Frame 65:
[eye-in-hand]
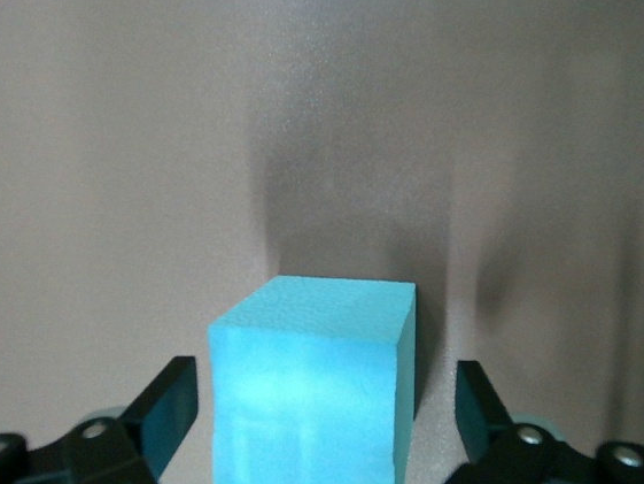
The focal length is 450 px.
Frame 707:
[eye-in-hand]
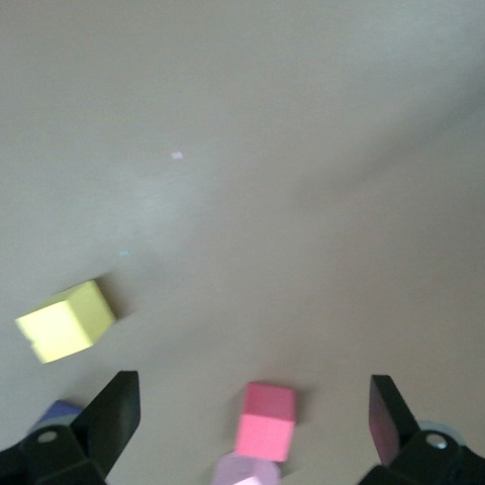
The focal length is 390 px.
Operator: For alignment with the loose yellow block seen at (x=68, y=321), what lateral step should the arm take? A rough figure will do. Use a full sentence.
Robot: The side-to-side move that centers the gripper on the loose yellow block seen at (x=68, y=321) is 22 cm left.
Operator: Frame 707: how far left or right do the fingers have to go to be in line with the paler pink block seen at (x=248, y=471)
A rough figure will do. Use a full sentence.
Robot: The arm's lateral step to align the jaws with the paler pink block seen at (x=248, y=471) is 3 cm left.
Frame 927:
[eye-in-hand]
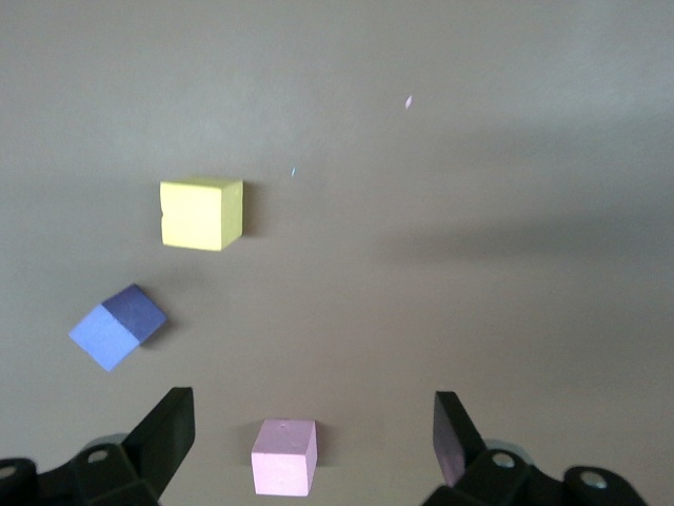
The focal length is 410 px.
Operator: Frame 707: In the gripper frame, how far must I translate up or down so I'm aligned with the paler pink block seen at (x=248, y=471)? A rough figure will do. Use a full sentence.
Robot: The up/down offset of the paler pink block seen at (x=248, y=471) from the tool axis, in the tool frame, is 25 cm down.
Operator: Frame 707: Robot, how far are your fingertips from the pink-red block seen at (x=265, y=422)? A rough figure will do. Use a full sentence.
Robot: The pink-red block seen at (x=265, y=422) is located 32 cm from the end effector's fingertips.
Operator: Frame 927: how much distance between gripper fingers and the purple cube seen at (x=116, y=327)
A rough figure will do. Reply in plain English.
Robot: Distance from the fingertips to the purple cube seen at (x=116, y=327): 35 cm.
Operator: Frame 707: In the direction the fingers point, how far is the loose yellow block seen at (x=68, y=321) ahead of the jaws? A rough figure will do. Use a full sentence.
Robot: The forward offset of the loose yellow block seen at (x=68, y=321) from the gripper's fingertips along the gripper's pointing direction is 25 cm.
